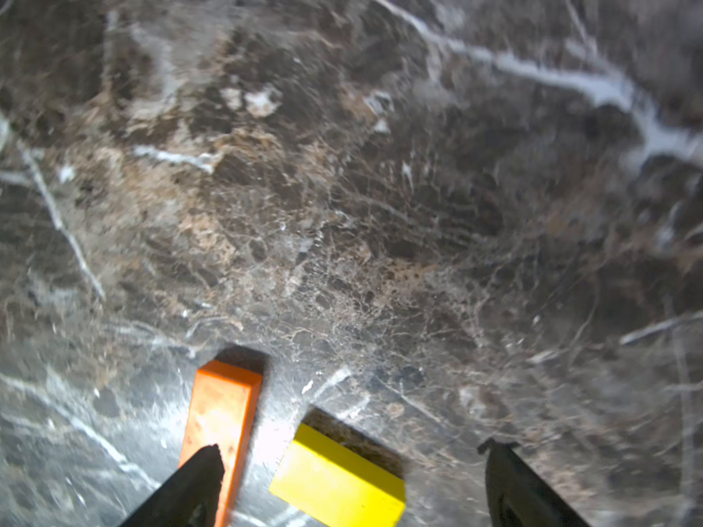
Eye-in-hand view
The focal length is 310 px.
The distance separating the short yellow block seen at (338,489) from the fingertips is 3 in.
